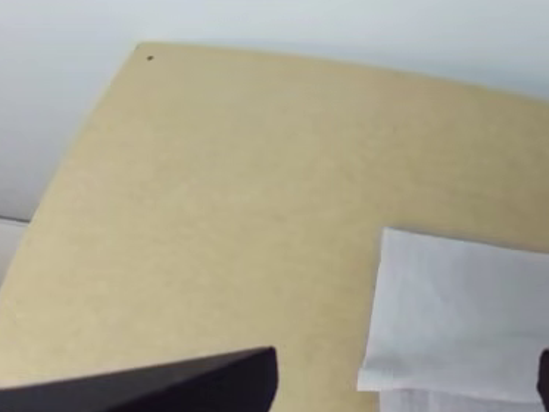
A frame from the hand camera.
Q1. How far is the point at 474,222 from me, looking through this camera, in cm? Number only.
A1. 35.4

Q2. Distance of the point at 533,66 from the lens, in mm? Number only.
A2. 445

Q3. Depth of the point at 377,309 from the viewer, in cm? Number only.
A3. 30.9

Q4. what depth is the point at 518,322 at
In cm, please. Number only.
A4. 29.9

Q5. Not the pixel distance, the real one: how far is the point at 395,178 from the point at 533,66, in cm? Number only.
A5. 20.9

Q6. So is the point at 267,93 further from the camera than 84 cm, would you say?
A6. no

